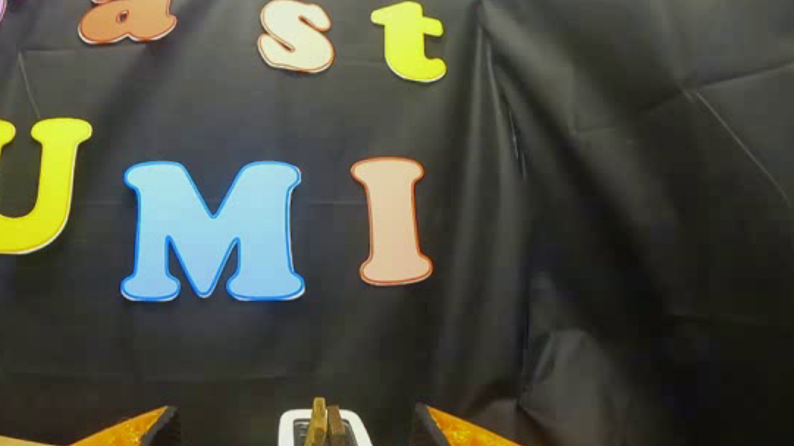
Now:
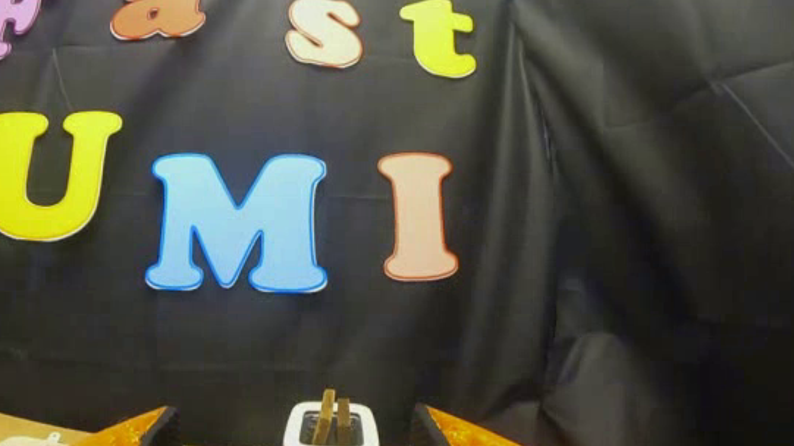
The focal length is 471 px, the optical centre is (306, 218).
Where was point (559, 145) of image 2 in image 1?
[528, 148]
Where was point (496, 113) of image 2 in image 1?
[466, 117]
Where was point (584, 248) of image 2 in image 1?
[556, 249]
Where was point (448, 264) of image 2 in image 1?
[423, 268]
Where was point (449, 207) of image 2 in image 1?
[422, 211]
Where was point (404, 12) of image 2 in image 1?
[375, 16]
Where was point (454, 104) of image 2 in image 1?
[424, 108]
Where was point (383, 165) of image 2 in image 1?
[357, 170]
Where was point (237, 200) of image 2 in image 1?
[212, 208]
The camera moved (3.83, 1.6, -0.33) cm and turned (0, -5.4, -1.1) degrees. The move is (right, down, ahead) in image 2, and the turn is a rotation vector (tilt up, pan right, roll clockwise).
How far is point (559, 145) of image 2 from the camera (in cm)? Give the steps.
Match in image 1: (528, 148)
Lens distortion: too large to triangulate
Estimated depth ≈ 92.4 cm
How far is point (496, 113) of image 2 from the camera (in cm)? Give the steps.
Match in image 1: (466, 117)
Lens distortion: too large to triangulate
Estimated depth ≈ 105.5 cm
